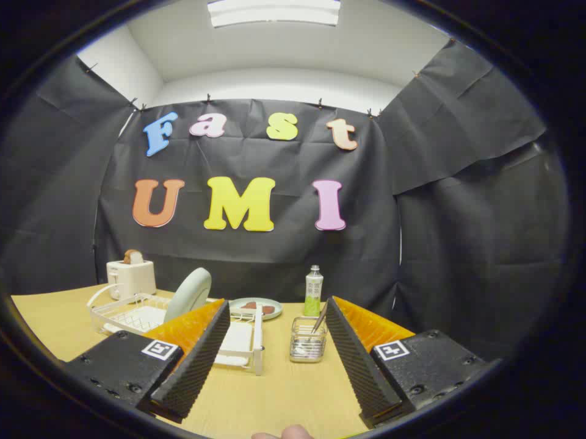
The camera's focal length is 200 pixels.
How far into the scene is the basket near 307,346, counting from the camera?
Options: 55.3 centimetres | 30.5 centimetres
Answer:
30.5 centimetres
which one is more distant the surface at 343,150 or the surface at 144,231
Options: the surface at 343,150 | the surface at 144,231
Answer:
the surface at 343,150
Which one is more distant from the lens: the surface at 407,183 or the surface at 157,292?
Options: the surface at 157,292 | the surface at 407,183
Answer:
the surface at 407,183
Estimate, in the real 3D scene, the distance from the surface at 407,183 to the basket near 307,346.
Options: 10.0 centimetres | 47.3 centimetres | 102.9 centimetres | 21.8 centimetres
Answer:
102.9 centimetres
Between the surface at 390,266 and the surface at 157,292, how far is it?
Options: 120.8 centimetres | 34.5 centimetres | 64.5 centimetres
Answer:
120.8 centimetres
